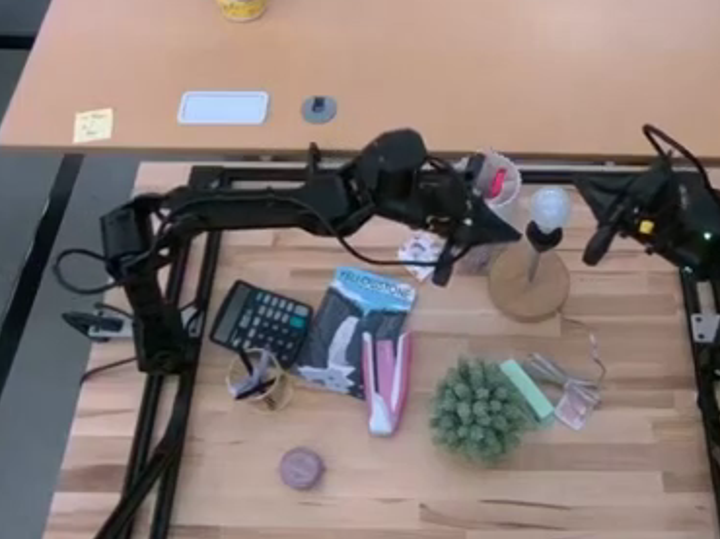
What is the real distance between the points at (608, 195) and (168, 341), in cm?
66.3
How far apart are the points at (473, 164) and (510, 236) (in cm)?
10.7
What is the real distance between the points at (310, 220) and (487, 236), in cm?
22.8
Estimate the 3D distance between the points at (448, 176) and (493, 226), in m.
0.11
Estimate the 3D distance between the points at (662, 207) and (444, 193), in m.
0.28
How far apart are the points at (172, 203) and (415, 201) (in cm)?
28.9
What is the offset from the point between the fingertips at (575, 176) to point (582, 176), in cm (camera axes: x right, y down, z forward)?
0.9, 0.1, -0.9
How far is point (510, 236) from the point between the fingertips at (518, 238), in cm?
1.4
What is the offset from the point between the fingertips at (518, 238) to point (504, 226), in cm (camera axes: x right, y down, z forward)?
-1.9, -1.5, -0.8
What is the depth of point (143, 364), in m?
0.94
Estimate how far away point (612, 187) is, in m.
0.84
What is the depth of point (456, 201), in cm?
75.2
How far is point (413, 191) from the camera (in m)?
0.81
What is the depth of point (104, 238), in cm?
70.8
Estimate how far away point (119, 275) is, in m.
0.71
